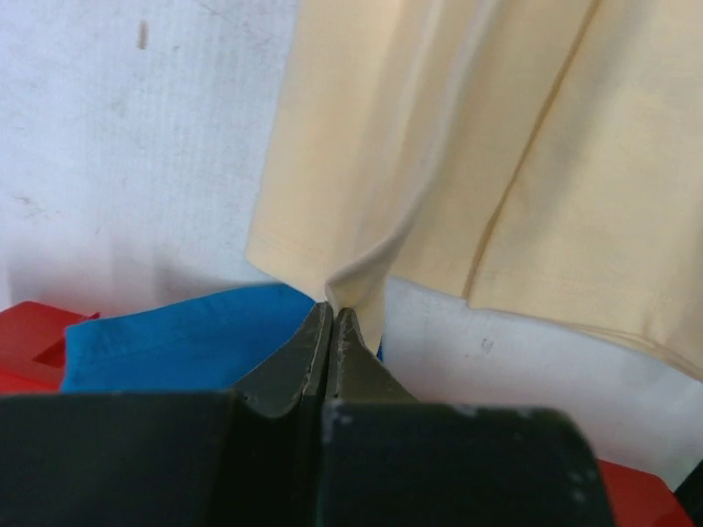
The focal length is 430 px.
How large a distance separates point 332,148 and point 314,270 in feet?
0.213

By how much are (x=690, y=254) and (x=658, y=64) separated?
8.6 cm

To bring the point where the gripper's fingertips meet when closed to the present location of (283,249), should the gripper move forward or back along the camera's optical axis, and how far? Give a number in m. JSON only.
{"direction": "forward", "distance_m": 0.084}

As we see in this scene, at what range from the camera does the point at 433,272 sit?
223 mm

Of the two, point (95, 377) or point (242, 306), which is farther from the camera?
point (242, 306)

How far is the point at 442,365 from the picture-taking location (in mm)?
245

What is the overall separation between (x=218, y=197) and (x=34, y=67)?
111 millimetres

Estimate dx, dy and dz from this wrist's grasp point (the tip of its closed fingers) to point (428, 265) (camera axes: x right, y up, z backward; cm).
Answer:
(4.6, 1.9, -7.2)

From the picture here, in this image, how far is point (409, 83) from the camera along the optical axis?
0.618 ft

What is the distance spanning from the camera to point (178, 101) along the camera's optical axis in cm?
21.1

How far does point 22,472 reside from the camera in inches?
1.18

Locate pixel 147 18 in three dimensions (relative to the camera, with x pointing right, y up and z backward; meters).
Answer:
(-0.093, 0.116, -0.198)

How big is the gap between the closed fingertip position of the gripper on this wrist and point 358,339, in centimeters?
4.0

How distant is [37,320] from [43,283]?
0.029 meters

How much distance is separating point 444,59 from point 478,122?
3.0cm

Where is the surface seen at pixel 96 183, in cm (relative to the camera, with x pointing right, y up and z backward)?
(-14.0, 4.7, -23.7)

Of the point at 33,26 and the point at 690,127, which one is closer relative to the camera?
the point at 690,127

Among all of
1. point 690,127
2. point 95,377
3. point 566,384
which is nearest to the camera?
point 690,127

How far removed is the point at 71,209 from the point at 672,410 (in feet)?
1.160

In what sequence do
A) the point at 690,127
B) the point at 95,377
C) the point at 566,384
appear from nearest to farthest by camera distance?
the point at 690,127
the point at 95,377
the point at 566,384

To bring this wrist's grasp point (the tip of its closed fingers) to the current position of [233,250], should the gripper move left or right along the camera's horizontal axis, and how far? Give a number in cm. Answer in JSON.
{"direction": "left", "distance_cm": 5.9}

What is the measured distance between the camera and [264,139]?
21.1cm

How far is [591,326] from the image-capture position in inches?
8.62

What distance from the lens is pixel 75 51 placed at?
0.210m

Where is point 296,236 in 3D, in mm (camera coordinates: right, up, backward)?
(-28, 17, -229)

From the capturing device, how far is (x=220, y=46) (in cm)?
19.7
